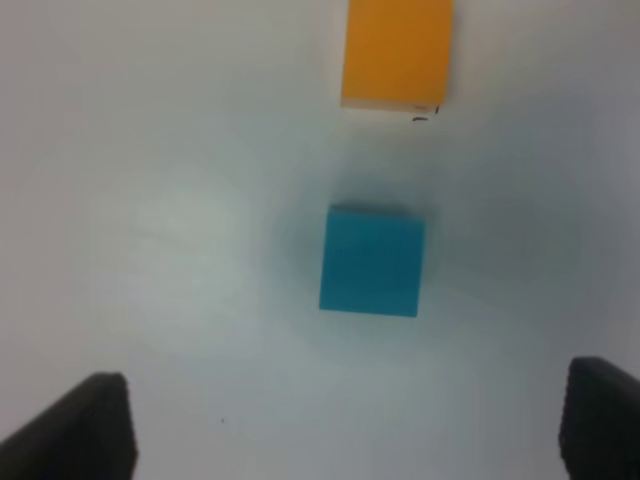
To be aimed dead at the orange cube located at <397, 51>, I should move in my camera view up.
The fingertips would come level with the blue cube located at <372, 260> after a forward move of 0.120m.
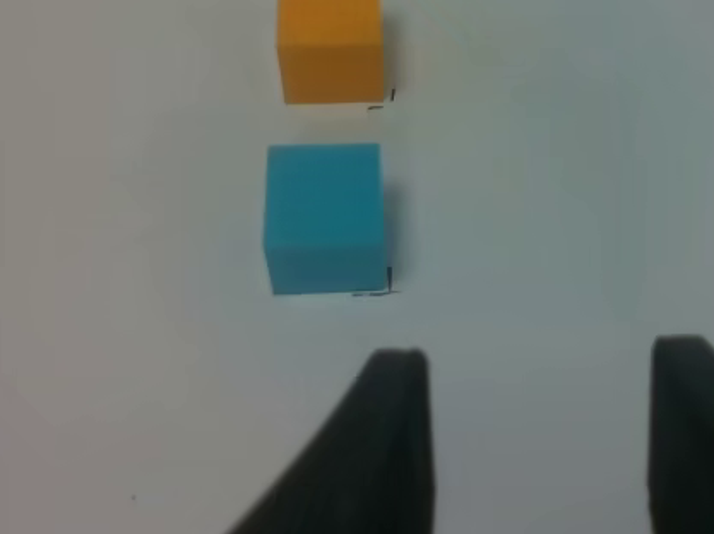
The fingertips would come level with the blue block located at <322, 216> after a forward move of 0.219m.
